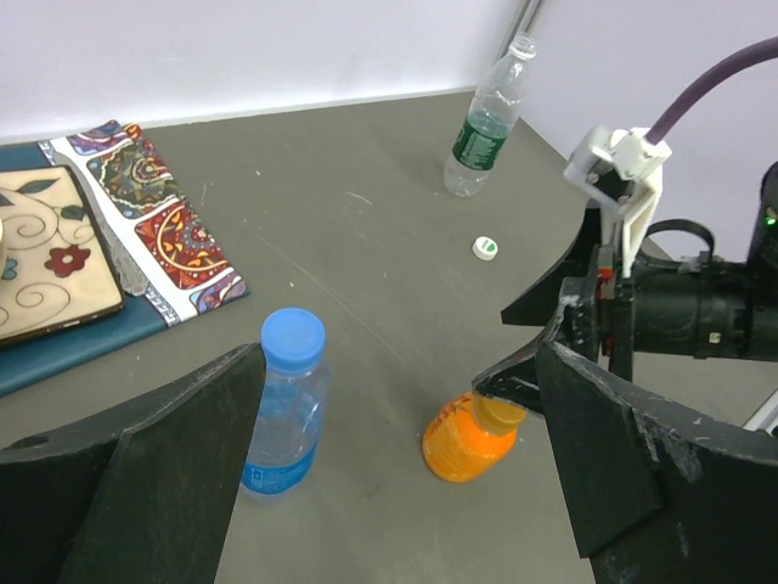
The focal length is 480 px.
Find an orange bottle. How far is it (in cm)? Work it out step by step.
Location: (474, 431)
Edges: (444, 406), (497, 460)
Size in pixels = √((497 - 444)² + (460 - 406)²) = 76 px
Physical size ≈ 6.0 cm
Distance = focal length × physical size / size in pixels = 480 × 6.0 / 76 = 37.9 cm
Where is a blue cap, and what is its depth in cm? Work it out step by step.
Location: (293, 340)
Edges: (292, 308), (292, 374)
Size in pixels = 374 - 308 = 66 px
Physical size ≈ 3.3 cm
Distance = focal length × physical size / size in pixels = 480 × 3.3 / 66 = 24.0 cm
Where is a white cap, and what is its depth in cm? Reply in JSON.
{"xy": [484, 248], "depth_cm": 63.7}
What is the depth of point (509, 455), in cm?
47.4
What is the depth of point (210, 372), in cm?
11.5
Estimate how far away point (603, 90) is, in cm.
81.3
